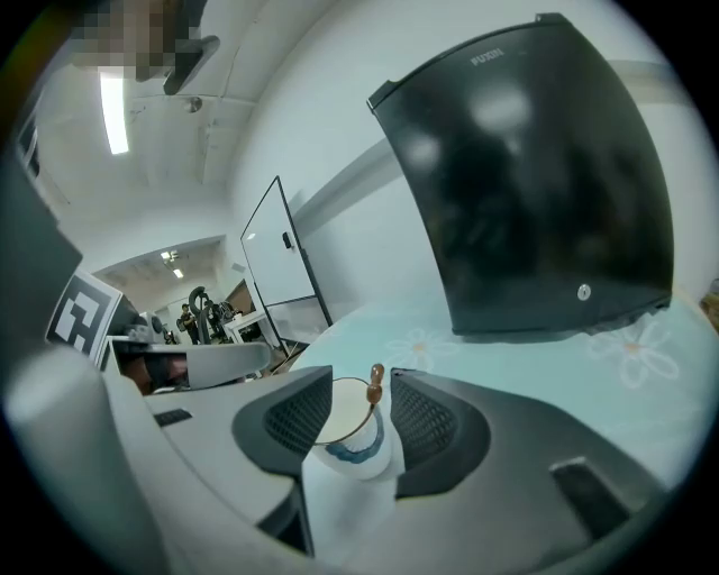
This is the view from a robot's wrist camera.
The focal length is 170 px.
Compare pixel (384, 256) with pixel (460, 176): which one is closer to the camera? Pixel (460, 176)
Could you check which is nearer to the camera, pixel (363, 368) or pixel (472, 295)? Pixel (472, 295)
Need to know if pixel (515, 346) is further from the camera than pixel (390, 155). No
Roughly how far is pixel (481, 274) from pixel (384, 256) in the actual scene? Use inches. Approximately 33.1 in
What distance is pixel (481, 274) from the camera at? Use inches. Approximately 8.4 in
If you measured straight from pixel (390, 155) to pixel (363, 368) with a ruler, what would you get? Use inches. Approximately 39.4 in
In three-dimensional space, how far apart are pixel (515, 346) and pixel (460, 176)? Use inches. Approximately 10.5 in
